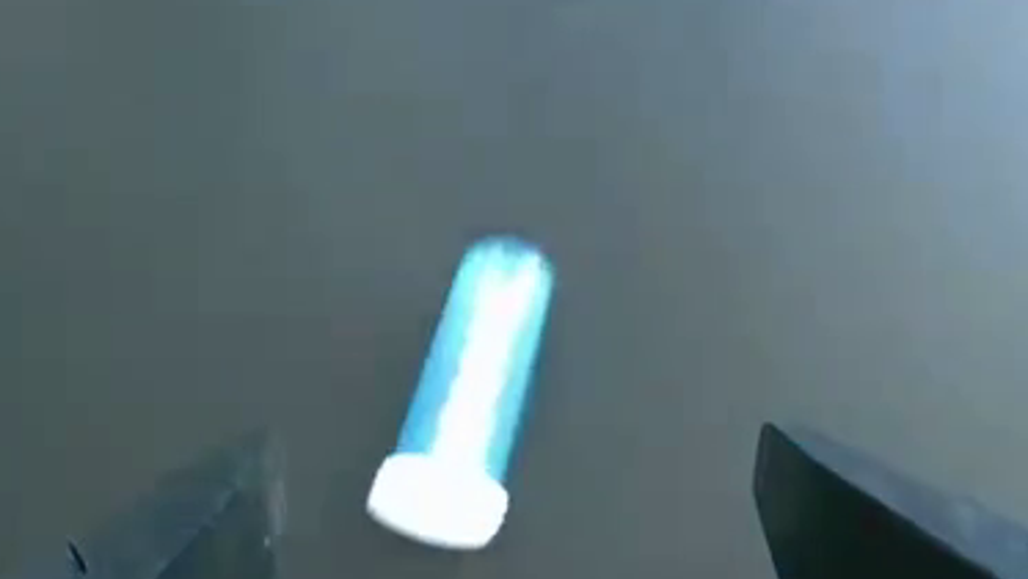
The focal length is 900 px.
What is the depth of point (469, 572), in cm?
19.2
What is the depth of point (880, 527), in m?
0.081
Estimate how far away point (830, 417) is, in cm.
20.2
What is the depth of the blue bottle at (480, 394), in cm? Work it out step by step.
Real size: about 2.3 cm
Endpoints: (419, 374), (521, 408)
Apparent size = sqrt((521 - 419)^2 + (408 - 374)^2) = 108 px
Depth = focal length * real size / apparent size = 900 * 2.3 / 108 = 19.2 cm
